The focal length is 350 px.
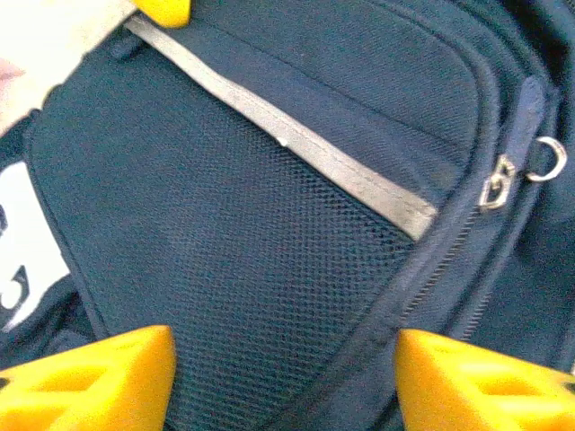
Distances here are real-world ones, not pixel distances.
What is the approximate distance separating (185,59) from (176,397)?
144 millimetres

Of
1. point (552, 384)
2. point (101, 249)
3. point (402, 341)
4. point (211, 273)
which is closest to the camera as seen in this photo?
point (552, 384)

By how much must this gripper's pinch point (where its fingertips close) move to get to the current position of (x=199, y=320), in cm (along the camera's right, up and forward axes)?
(-2.7, 0.2, 1.8)

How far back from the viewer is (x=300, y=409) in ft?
0.314

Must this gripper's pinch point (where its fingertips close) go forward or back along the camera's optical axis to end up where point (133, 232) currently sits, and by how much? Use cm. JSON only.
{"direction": "forward", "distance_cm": 4.7}

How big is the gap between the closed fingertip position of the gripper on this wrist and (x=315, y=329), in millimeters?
10

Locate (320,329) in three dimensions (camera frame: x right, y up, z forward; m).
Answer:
(0.011, -0.030, 0.097)

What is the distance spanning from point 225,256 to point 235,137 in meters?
0.050

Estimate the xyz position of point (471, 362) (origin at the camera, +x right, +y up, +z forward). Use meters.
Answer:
(0.039, -0.030, 0.072)

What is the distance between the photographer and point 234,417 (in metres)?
0.097

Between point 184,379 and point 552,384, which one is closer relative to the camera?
point 552,384

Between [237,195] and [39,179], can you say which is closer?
[237,195]

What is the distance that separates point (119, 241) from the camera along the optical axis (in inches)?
5.57

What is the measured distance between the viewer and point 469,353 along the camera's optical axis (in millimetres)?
76

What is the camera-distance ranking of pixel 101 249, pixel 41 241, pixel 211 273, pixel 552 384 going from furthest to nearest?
pixel 41 241 > pixel 101 249 > pixel 211 273 > pixel 552 384

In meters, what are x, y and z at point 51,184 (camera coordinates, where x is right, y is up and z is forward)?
(-0.117, 0.017, 0.179)

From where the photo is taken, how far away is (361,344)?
0.094m

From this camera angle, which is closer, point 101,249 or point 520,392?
point 520,392

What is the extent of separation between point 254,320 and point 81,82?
0.189 meters

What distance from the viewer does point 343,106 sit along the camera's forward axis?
0.414 ft

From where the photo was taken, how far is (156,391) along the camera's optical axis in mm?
83

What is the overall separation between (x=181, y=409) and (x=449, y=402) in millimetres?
75

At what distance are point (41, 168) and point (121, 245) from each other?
8.9 cm

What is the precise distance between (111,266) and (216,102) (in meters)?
0.080

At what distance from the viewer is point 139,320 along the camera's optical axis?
0.121 m

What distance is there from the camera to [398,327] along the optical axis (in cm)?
9.6

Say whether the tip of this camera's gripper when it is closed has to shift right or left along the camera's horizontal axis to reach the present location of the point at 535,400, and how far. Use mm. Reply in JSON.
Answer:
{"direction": "right", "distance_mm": 42}
